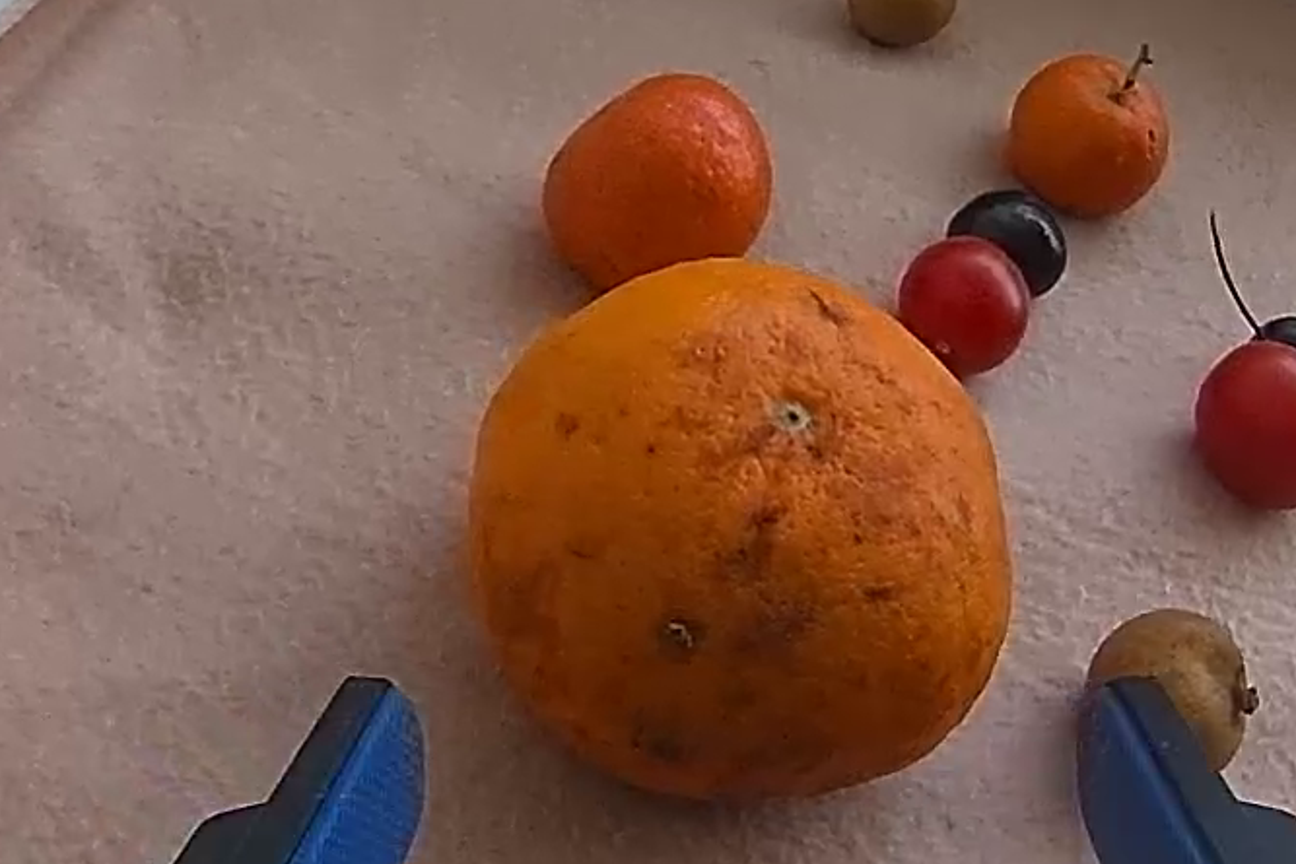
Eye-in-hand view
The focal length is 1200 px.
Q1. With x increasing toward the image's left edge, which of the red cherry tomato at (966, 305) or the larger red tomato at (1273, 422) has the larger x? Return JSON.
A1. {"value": "the red cherry tomato"}

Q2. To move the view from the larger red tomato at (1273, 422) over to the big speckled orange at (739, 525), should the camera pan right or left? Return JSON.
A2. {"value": "left"}

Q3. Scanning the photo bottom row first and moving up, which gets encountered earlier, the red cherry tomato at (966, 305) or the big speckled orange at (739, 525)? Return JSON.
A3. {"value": "the big speckled orange"}

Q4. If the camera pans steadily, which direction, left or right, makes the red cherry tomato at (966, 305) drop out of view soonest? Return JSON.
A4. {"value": "left"}

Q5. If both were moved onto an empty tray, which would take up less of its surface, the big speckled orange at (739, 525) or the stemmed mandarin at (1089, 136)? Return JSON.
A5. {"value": "the stemmed mandarin"}

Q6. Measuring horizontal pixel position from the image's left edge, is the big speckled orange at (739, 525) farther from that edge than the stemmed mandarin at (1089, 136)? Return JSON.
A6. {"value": "no"}

